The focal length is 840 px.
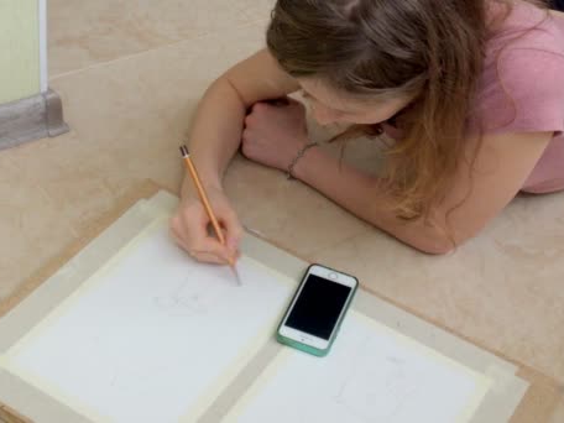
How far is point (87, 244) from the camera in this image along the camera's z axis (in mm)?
894

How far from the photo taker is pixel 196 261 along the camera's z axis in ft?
2.94

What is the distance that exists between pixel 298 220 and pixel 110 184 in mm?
223

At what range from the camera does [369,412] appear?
2.59ft

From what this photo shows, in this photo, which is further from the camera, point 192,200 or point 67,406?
point 192,200

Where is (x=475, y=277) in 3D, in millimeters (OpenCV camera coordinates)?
(220, 75, 948)

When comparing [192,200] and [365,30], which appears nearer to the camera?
[365,30]

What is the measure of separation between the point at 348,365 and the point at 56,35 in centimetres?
65

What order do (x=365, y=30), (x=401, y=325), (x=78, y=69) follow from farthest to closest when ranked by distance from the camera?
(x=78, y=69) → (x=401, y=325) → (x=365, y=30)

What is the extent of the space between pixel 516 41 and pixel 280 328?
1.22 feet

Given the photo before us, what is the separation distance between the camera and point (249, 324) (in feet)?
2.78

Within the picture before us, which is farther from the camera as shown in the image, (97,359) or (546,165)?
(546,165)

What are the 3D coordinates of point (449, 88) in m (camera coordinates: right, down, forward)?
(0.16, -0.12, 0.80)

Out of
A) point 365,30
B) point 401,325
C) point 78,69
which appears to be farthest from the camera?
point 78,69

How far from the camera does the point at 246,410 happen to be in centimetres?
78

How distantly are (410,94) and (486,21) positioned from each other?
12 centimetres

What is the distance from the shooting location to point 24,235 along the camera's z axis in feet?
2.98

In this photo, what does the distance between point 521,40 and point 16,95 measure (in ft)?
1.89

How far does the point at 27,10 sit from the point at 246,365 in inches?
17.8

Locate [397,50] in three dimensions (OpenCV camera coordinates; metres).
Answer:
(0.10, -0.14, 0.74)

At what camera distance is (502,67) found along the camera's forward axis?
84 centimetres

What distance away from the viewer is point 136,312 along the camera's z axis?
2.76ft

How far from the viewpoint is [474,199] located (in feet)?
2.98
